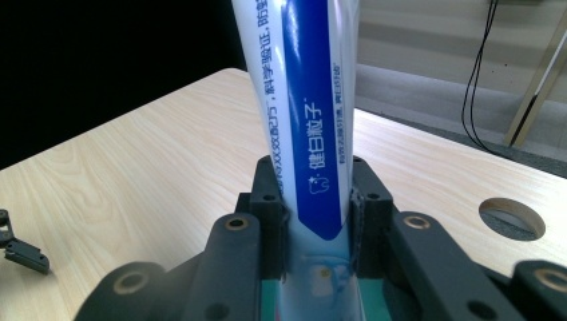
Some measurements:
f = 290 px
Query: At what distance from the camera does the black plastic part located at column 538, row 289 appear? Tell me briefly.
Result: Close to 66 millimetres.
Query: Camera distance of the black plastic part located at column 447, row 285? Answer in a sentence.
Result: I'd estimate 63 millimetres.
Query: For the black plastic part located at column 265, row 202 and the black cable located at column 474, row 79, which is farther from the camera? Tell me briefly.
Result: Looks like the black cable.
